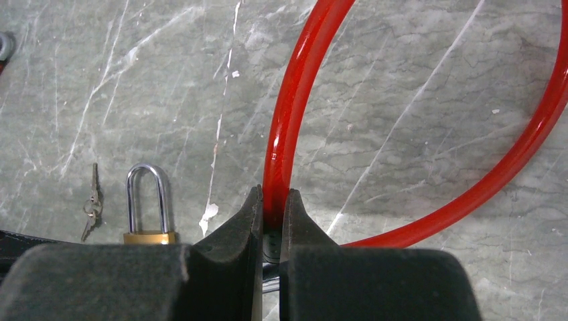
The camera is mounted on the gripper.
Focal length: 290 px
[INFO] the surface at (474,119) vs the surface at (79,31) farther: surface at (79,31)
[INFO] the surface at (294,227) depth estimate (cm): 9
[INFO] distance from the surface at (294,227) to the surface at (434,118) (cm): 16
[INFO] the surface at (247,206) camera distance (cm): 11
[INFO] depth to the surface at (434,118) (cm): 21
